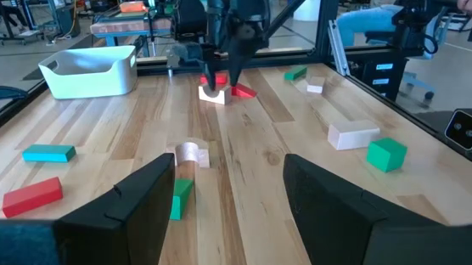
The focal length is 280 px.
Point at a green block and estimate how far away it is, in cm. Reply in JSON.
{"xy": [387, 151], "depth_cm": 34.2}
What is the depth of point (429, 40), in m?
0.773
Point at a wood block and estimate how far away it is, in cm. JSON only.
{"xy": [351, 134], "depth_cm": 38.8}
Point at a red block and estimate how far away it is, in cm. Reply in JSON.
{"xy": [30, 197], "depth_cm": 32.3}
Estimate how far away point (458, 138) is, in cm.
37.5
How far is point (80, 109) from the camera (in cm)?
57.3
